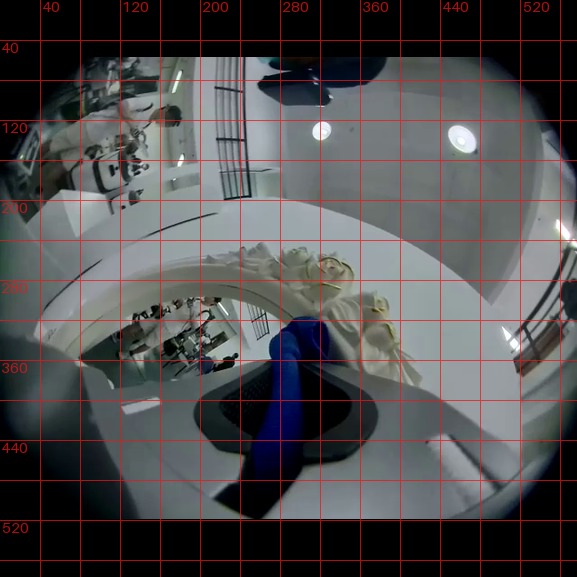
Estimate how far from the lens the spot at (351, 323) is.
Around 10.2 centimetres

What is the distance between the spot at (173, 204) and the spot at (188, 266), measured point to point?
Around 102.1 centimetres

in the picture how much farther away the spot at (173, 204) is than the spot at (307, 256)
Around 55.1 centimetres

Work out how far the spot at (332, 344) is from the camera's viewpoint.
Around 10.5 centimetres

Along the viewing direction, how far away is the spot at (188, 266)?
Around 19.5 centimetres

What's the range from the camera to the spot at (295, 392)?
Around 7.7 centimetres

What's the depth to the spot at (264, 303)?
Around 18.0 centimetres

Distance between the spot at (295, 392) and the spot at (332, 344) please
Around 4.7 centimetres

